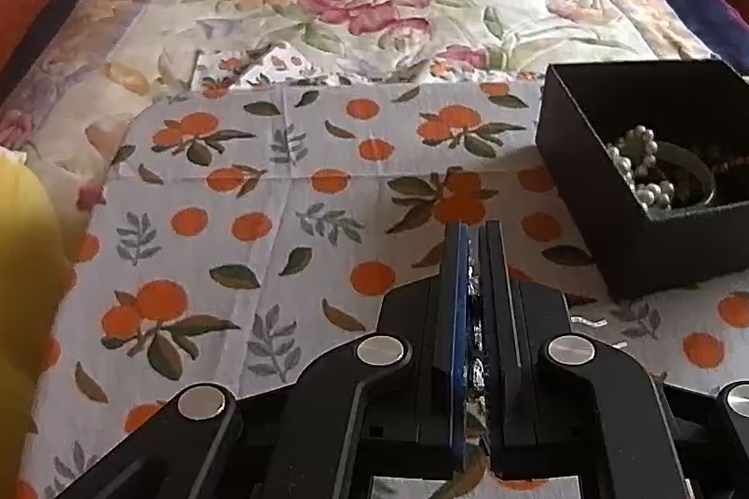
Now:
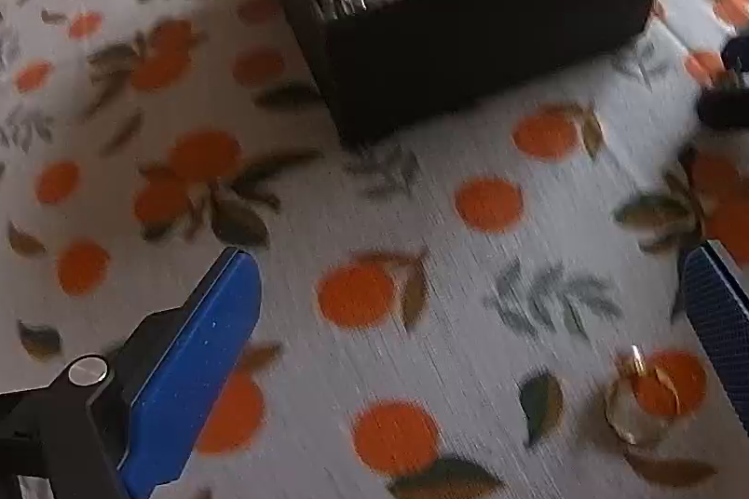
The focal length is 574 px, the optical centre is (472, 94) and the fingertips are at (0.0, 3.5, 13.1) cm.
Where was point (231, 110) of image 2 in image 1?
[526, 256]
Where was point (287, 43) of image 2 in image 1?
[562, 214]
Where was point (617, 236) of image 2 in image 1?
out of view
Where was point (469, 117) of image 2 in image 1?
[691, 292]
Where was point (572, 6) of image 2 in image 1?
out of view
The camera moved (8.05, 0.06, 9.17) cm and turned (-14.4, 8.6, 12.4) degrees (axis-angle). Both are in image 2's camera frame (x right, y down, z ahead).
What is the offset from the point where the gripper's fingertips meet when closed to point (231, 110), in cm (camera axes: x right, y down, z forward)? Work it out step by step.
Same point in image 1: (526, 256)
Lens distortion: too large to triangulate
Depth by eye ≈ 19.6 cm
Right of the camera ≈ -8.8 cm
Down from the camera ≈ 0.6 cm
From the fingertips = (right, down, depth) - fingertips = (-8.8, 0.6, 19.6) - (0.0, 3.5, 13.1) = (-8.8, -2.9, 6.5) cm
Between the fingers? no
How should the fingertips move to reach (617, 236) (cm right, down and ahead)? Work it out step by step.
Same point in image 1: out of view, so can't triangulate
Depth by eye ≈ 16.6 cm
Right of the camera ≈ 4.4 cm
Down from the camera ≈ 4.3 cm
From the fingertips = (right, down, depth) - fingertips = (4.4, 4.3, 16.6) - (0.0, 3.5, 13.1) = (4.4, 0.8, 3.5) cm
Between the fingers? no
